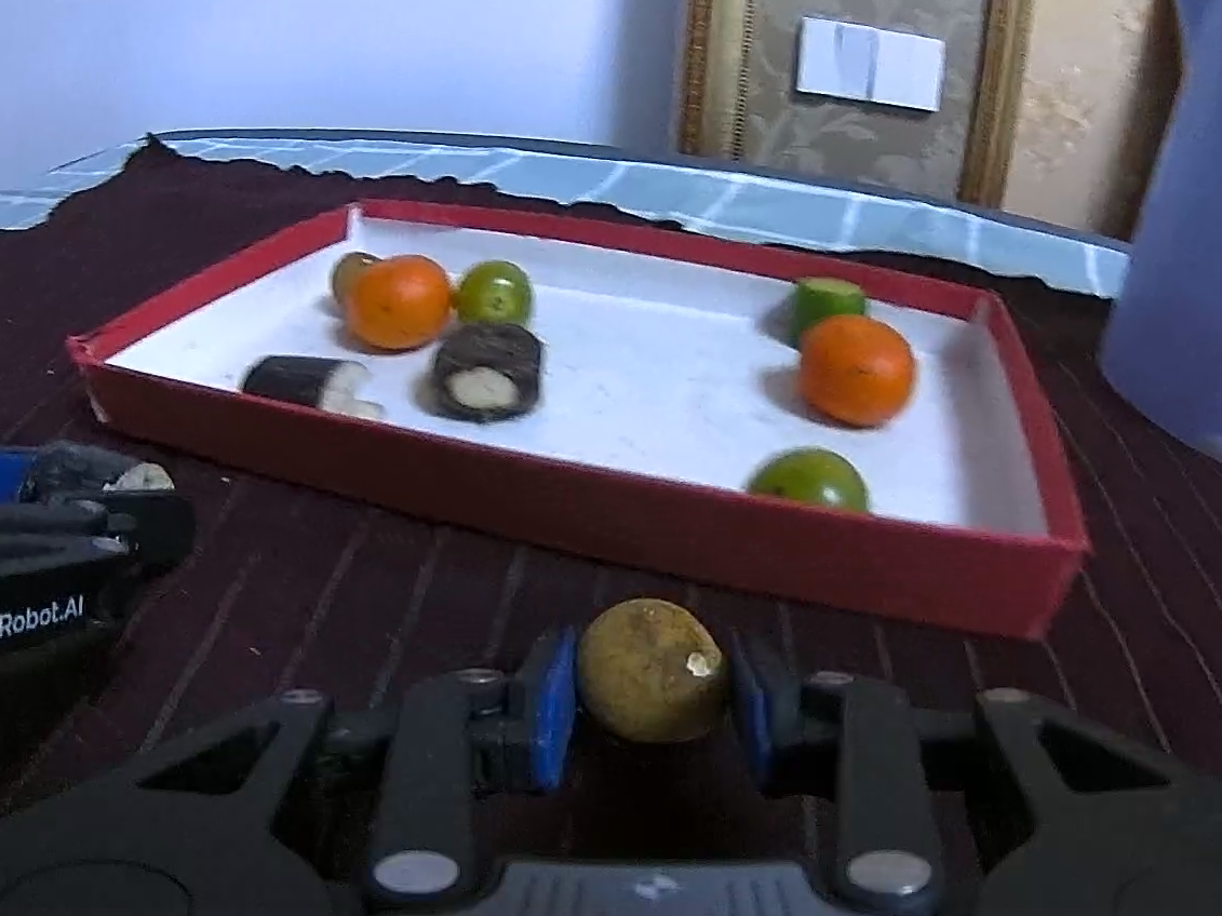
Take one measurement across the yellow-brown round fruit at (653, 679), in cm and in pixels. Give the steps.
Real size ≈ 2.5 cm
Opposite edges: (653, 598), (653, 744)
Size in pixels = 744 - 598 = 146 px
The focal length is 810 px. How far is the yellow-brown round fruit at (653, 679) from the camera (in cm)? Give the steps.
Depth = focal length × real size / size in pixels = 810 × 2.5 / 146 = 13.9 cm
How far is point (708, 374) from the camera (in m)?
0.311
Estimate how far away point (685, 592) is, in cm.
20.7
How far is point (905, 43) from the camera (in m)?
0.820
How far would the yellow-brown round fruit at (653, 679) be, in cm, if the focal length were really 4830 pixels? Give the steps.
Depth = focal length × real size / size in pixels = 4830 × 2.5 / 146 = 82.7 cm
